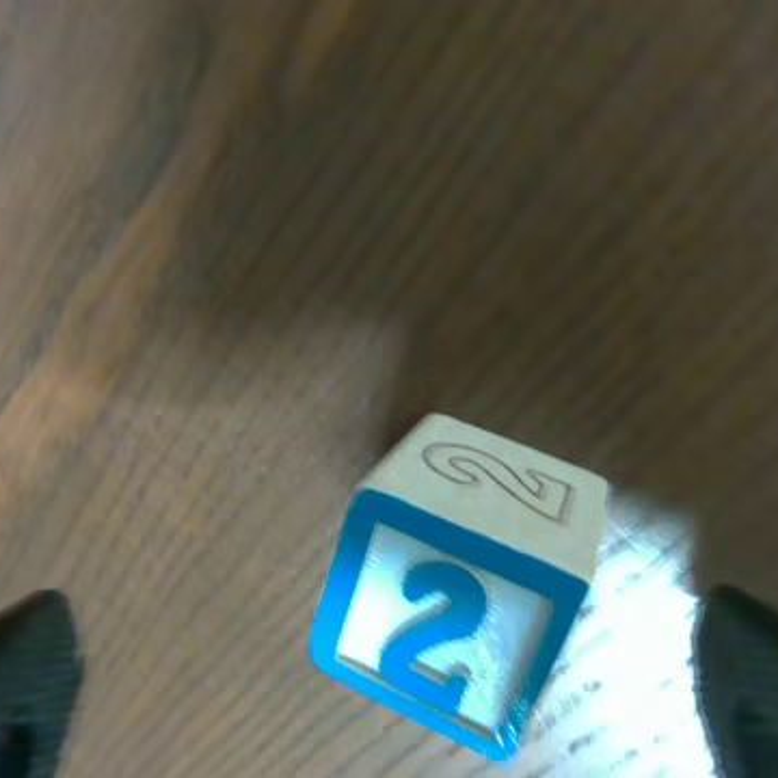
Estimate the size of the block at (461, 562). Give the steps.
Real size ~ 4.0 cm
Edge pixels: (398, 711), (513, 441)
Size in the image = sqrt((513 - 398)**2 + (711 - 441)**2) = 293 px
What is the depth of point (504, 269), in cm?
10.0
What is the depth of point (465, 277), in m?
0.103
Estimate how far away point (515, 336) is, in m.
0.102
